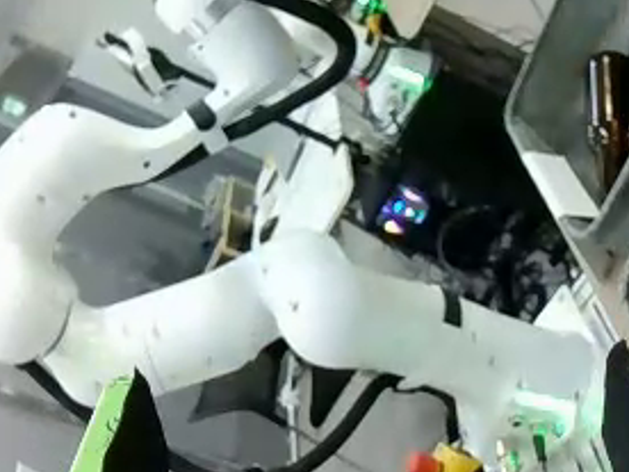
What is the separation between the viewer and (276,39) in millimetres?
823

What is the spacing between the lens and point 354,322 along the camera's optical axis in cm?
83.3

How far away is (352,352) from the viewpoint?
0.85m

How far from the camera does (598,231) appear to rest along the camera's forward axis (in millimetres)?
604

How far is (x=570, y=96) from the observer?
2.672ft

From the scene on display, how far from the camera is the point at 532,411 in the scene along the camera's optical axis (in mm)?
894

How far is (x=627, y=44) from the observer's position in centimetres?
76.3

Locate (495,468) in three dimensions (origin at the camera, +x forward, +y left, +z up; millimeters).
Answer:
(953, -214, -281)

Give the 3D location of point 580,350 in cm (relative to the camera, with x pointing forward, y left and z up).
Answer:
(90.5, -30.1, -13.3)

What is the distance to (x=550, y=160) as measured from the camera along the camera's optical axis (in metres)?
0.79

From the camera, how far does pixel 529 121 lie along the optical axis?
0.84 meters

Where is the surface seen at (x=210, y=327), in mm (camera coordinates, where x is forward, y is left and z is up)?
(863, 109, -96)
